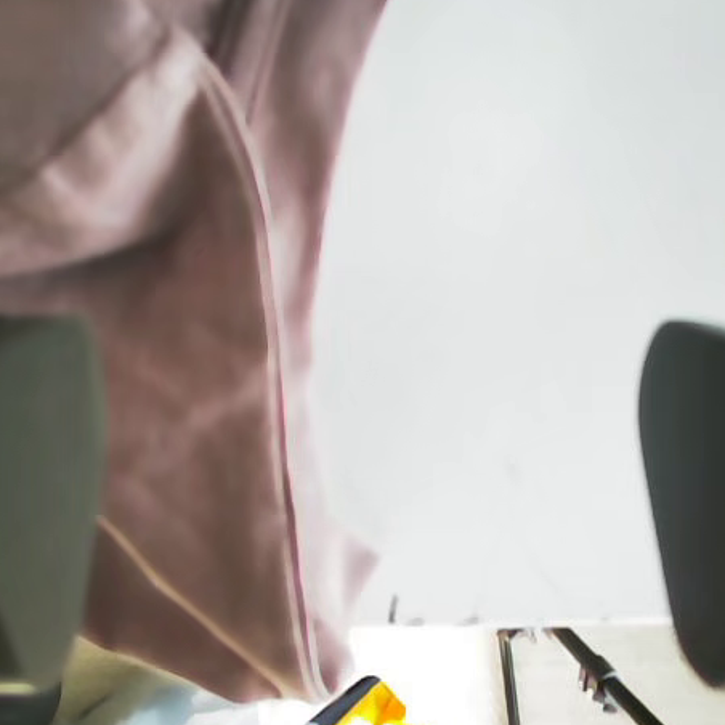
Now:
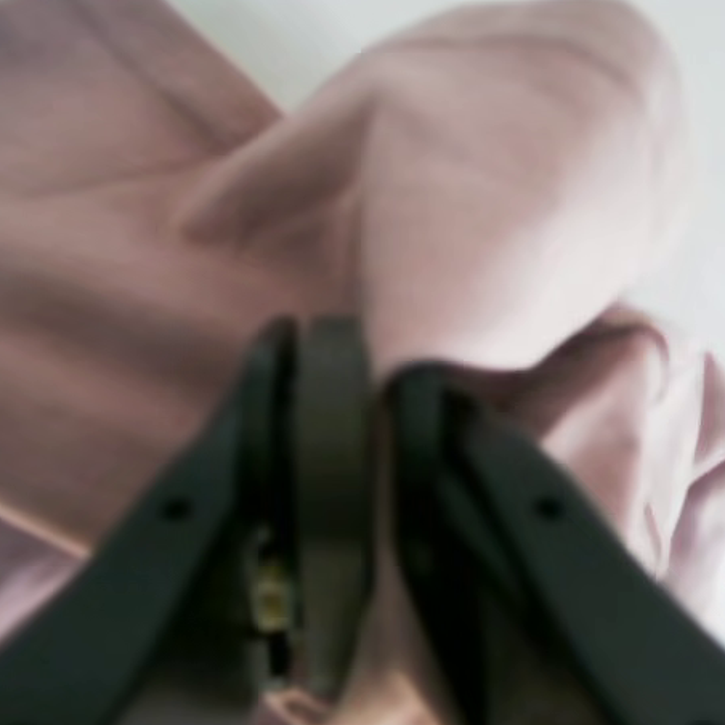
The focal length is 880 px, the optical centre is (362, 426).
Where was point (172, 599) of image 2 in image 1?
on the gripper
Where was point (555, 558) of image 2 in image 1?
on the gripper
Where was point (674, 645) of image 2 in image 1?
on the gripper
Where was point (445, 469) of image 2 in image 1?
on the gripper
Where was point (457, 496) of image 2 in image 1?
on the gripper
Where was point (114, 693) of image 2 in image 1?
on the gripper
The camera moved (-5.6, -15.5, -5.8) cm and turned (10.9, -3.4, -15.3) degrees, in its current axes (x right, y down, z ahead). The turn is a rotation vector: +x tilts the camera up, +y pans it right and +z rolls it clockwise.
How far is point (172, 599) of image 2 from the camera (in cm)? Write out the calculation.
In image 1: it moves with the camera, so can't triangulate
Depth ≈ 7.3 cm
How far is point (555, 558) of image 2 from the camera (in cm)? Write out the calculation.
In image 1: it moves with the camera, so can't triangulate
Depth ≈ 7.7 cm
